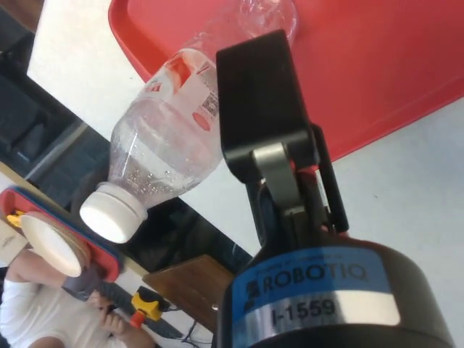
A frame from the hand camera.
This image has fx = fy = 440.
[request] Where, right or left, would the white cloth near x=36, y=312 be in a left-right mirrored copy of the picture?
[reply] right
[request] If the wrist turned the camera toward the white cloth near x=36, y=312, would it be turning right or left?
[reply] left
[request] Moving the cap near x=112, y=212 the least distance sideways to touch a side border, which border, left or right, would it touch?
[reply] left
